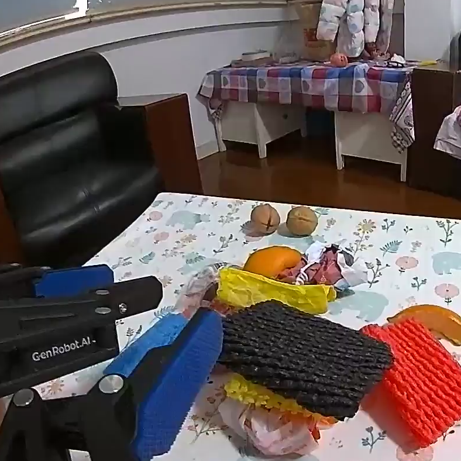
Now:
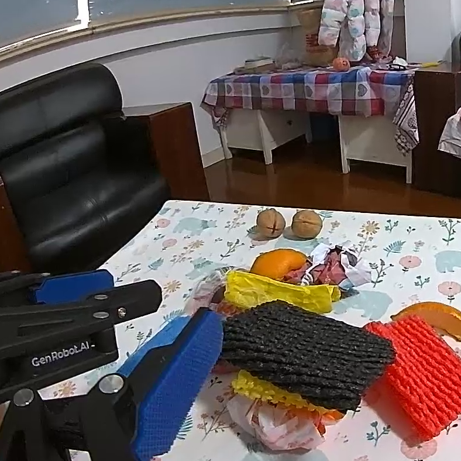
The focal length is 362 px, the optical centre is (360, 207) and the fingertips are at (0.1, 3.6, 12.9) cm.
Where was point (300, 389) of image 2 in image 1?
[296, 395]
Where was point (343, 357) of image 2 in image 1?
[340, 361]
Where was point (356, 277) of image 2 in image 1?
[352, 277]
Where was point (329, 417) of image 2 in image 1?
[324, 422]
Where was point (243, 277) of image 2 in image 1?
[236, 274]
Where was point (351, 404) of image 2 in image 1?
[350, 412]
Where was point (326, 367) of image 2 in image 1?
[323, 372]
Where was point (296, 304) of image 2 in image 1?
[292, 304]
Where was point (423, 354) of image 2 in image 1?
[421, 358]
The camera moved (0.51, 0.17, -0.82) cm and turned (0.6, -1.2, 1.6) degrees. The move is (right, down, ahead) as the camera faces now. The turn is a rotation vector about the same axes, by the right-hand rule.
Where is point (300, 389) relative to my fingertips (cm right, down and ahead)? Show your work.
In image 1: (296, 395)
Lens distortion: too large to triangulate
Depth by eye ~ 16.3 cm
Right of the camera ~ -3.0 cm
Down from the camera ~ 9.1 cm
From the fingertips = (right, down, depth) - fingertips = (-3.0, 9.1, 16.3) - (0.1, 3.6, 12.9) = (-3.1, 5.5, 3.4) cm
Is that point where the fingertips would close? no
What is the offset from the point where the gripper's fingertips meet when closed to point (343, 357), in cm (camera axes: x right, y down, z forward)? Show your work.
In image 1: (340, 361)
Lens distortion: too large to triangulate
Depth by eye ~ 19.2 cm
Right of the camera ~ -1.0 cm
Down from the camera ~ 8.5 cm
From the fingertips = (right, down, depth) - fingertips = (-1.0, 8.5, 19.2) - (0.1, 3.6, 12.9) = (-1.1, 4.9, 6.3) cm
Is that point where the fingertips would close? no
